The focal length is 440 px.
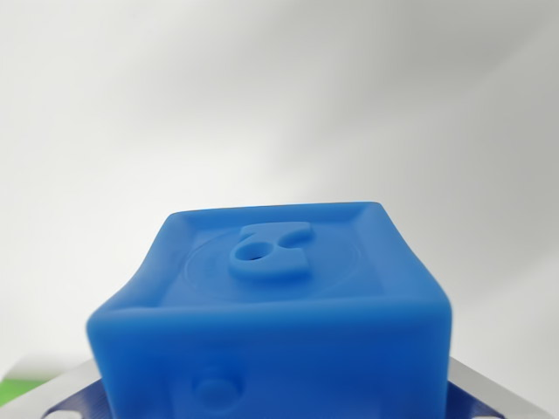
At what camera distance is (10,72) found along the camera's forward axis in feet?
0.824

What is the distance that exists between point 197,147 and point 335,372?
8.26 inches

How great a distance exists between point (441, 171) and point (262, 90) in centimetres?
11.6

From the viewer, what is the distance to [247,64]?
248mm

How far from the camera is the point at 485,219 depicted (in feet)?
0.901

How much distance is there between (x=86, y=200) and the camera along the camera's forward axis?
0.897ft

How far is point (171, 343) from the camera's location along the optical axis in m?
0.070

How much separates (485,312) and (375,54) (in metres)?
0.181

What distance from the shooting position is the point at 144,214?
0.276 meters

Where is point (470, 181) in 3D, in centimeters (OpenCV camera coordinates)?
(11.1, -1.8, 26.7)

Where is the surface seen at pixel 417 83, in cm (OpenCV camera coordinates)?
(7.4, -7.2, 25.1)

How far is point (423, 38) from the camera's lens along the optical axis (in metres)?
0.244

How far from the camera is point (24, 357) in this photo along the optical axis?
0.308 meters

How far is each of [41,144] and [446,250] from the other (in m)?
0.255

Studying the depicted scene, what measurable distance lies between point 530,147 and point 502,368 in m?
0.153

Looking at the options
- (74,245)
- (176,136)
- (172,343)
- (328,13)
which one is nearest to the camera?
(172,343)

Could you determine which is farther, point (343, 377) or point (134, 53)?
point (134, 53)

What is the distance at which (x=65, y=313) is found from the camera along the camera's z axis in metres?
0.297

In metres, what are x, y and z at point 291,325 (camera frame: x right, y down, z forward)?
(0.001, 0.018, 0.070)

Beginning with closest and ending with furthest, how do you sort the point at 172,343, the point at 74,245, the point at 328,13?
the point at 172,343, the point at 328,13, the point at 74,245

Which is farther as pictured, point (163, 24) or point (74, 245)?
point (74, 245)

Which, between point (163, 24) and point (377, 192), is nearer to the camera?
point (163, 24)

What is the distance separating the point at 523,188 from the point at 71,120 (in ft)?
0.889
